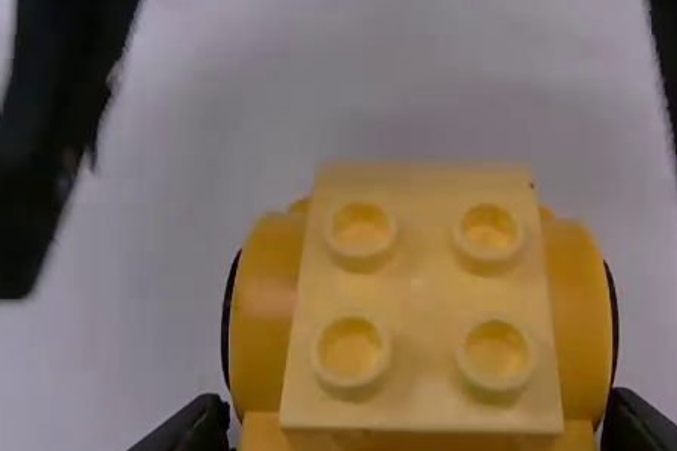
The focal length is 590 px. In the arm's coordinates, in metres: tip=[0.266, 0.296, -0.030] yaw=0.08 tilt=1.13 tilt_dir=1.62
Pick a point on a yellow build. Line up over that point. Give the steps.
Yellow build: pixel (420, 295)
Spot straight below the gripper: (416, 426)
Offset right in the picture ≈ 0.000 m
Offset up in the picture ≈ 0.008 m
Picture right, in the arm's axes = (cos(yaw), sin(yaw)) = (cos(0.08), sin(0.08)) = (0.997, 0.080)
Picture up, in the arm's axes = (-sin(yaw), cos(yaw)) = (-0.080, 0.997)
Move = offset right * picture right + offset up * picture up = 0.000 * (0.997, 0.080) + 0.008 * (-0.080, 0.997) = (-0.001, 0.008) m
Target = tip + move = (0.266, 0.296) + (-0.001, 0.008) = (0.265, 0.304) m
Distance to move = sqrt((-0.001)^2 + 0.008^2) = 0.008 m
Lined up already (within 0.02 m)? 0.008 < 0.02, so yes
